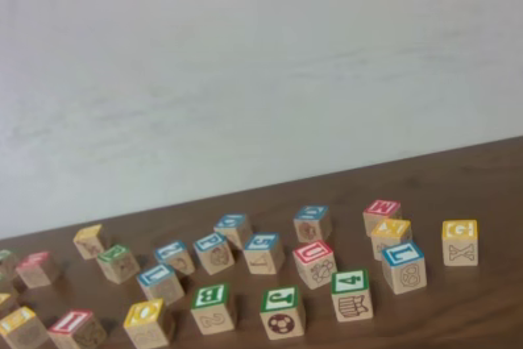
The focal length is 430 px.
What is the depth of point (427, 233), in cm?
44.0
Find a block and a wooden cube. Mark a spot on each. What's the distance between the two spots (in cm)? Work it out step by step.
Block: pixel (214, 303), depth ≈ 36.0 cm
Wooden cube: pixel (75, 333), depth ≈ 36.5 cm
Offset in the image plane ≈ 12.4 cm
Depth offset = 36.5 - 36.0 = 0.5 cm
Total distance = √(offset in the image plane² + depth offset²) = √(12.4² + 0.5²) = 12.4 cm
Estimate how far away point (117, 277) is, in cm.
46.9
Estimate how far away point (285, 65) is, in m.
0.546
